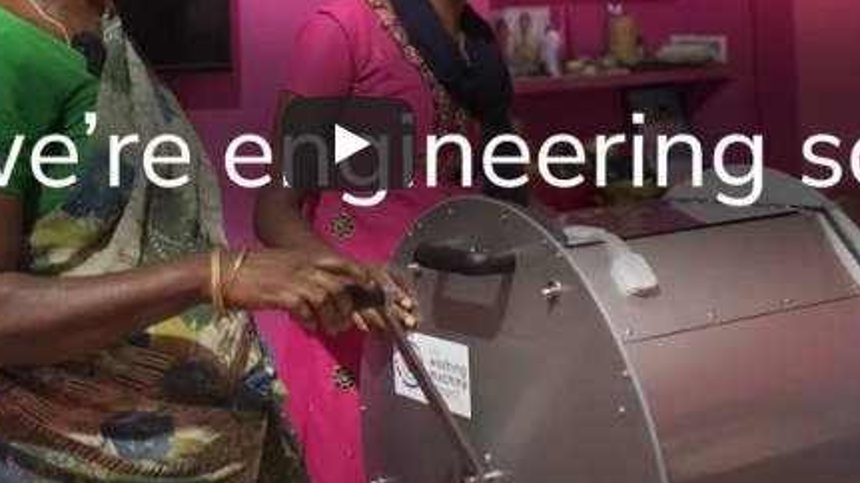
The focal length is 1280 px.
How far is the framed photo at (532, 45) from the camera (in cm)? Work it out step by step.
Edges: (528, 5), (528, 77)
True size ~ 19.7 cm
Apparent size = 77 - 5 = 72 px
Depth = focal length * true size / apparent size = 1280 * 19.7 / 72 = 350.2 cm
